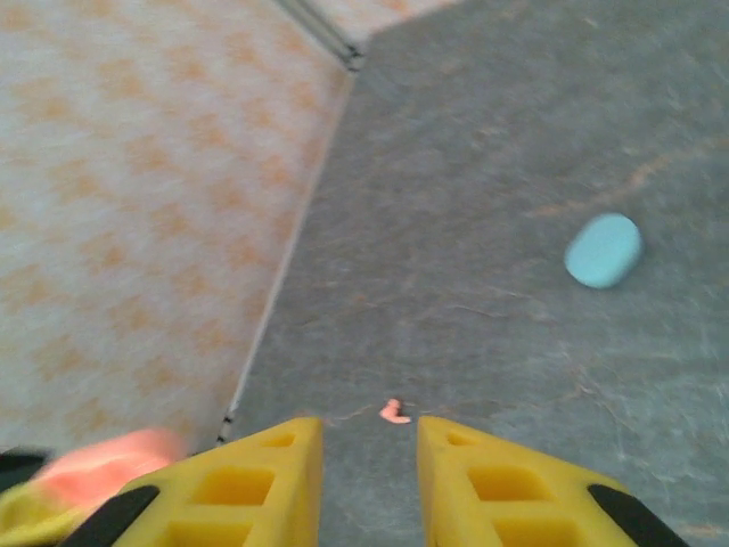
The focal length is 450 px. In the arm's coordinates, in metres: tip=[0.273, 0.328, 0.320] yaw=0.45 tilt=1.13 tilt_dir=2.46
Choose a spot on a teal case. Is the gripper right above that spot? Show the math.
Teal case: at (604, 251)
Spot straight below the gripper: (677, 486)
Offset right in the image ≈ 0.003 m
Offset up in the image ≈ 0.163 m
Image right, in the arm's axes = (cos(yaw), sin(yaw)) = (cos(0.45), sin(0.45)) = (0.900, 0.435)
Image up, in the arm's axes = (-sin(yaw), cos(yaw)) = (-0.435, 0.900)
Move = offset right · image right + offset up · image up = 0.003 · (0.900, 0.435) + 0.163 · (-0.435, 0.900) = (-0.068, 0.148) m
Target = tip + move = (0.273, 0.328) + (-0.068, 0.148) = (0.205, 0.476) m
Distance to move = √((-0.068)² + 0.148²) = 0.163 m
Lined up (within 0.02 m)? 0.163 ≥ 0.02, so no
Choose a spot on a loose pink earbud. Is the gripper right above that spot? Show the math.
Loose pink earbud: at (393, 411)
Spot straight below the gripper: (677, 486)
Offset right in the image ≈ -0.225 m
Offset up in the image ≈ 0.075 m
Image right, in the arm's axes = (cos(yaw), sin(yaw)) = (cos(0.45), sin(0.45)) = (0.900, 0.435)
Image up, in the arm's axes = (-sin(yaw), cos(yaw)) = (-0.435, 0.900)
Move = offset right · image right + offset up · image up = -0.225 · (0.900, 0.435) + 0.075 · (-0.435, 0.900) = (-0.235, -0.030) m
Target = tip + move = (0.273, 0.328) + (-0.235, -0.030) = (0.038, 0.298) m
Distance to move = √((-0.235)² + (-0.030)²) = 0.237 m
Lined up (within 0.02 m)? 0.237 ≥ 0.02, so no
